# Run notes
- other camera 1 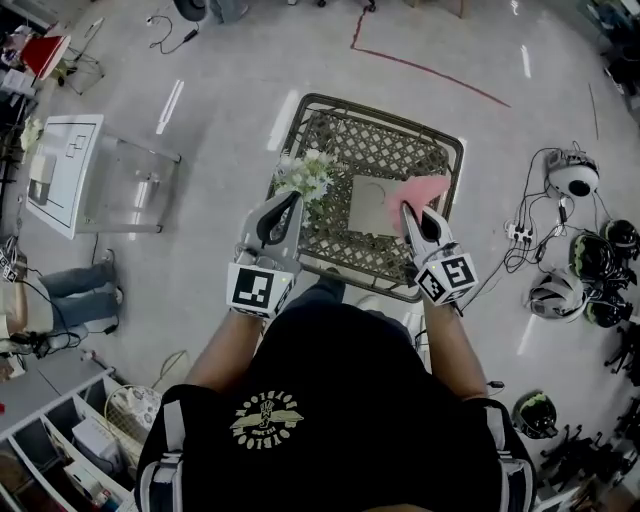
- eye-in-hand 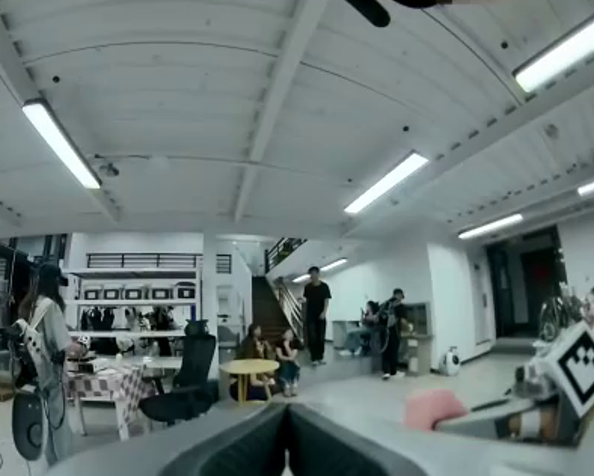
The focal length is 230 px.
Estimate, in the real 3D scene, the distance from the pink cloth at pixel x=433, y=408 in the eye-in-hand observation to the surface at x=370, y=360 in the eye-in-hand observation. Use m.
4.51
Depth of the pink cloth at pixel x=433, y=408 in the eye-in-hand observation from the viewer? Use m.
0.18
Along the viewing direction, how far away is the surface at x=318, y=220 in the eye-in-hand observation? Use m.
4.24
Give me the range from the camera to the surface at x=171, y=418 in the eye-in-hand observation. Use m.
1.22
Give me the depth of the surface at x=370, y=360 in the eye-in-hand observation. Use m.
3.91
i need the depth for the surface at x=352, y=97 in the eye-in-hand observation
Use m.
1.84
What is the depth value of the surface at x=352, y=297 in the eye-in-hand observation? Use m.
5.38
